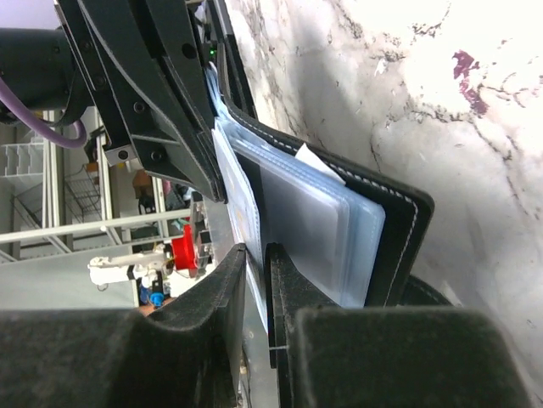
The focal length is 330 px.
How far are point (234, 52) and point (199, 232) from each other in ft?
1.725

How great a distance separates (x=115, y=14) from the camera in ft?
0.532

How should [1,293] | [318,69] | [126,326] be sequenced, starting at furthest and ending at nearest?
[1,293], [318,69], [126,326]

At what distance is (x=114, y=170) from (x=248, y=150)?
2.414 m

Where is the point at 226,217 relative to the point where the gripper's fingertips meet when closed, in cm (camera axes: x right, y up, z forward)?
(-8.1, 0.0, 45.6)

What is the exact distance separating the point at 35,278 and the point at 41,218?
19.05 inches

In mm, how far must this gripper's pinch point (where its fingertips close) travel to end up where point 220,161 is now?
43

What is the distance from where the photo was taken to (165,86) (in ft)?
0.547

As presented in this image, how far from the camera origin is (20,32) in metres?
0.217

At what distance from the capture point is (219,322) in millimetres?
72

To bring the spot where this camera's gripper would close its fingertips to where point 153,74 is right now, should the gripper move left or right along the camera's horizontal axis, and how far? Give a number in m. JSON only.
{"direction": "left", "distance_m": 0.055}

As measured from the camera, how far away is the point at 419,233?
10.0cm

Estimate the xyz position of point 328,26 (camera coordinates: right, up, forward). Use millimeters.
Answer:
(32, 105, 193)

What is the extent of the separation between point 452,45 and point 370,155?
0.066 metres

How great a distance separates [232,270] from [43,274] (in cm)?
286.7

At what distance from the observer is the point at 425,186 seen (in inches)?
5.52

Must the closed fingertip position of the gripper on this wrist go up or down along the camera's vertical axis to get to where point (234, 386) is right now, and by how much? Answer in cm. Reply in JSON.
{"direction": "down", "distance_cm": 3.0}

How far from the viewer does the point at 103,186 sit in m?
2.085

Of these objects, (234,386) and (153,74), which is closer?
(234,386)

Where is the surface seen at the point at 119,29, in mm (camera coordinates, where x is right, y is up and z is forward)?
(-77, 87, 163)

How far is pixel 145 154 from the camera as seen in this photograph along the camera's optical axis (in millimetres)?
203

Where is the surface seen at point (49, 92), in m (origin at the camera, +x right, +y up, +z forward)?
(-0.153, 0.078, 0.224)

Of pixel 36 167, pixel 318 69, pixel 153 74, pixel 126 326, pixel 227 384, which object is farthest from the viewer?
pixel 36 167

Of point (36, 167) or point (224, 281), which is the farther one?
point (36, 167)

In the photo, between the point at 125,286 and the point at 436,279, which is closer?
the point at 436,279

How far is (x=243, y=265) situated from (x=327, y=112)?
5.00 inches

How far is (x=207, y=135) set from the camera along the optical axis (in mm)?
161
